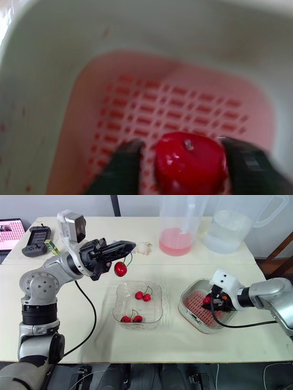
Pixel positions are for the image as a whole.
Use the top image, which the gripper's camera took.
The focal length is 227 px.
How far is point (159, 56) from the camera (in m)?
0.129
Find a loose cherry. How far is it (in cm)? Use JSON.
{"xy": [191, 167], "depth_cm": 8.3}
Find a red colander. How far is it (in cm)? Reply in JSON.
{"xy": [167, 97], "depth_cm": 13.6}
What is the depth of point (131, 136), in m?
0.136
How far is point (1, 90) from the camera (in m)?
0.084
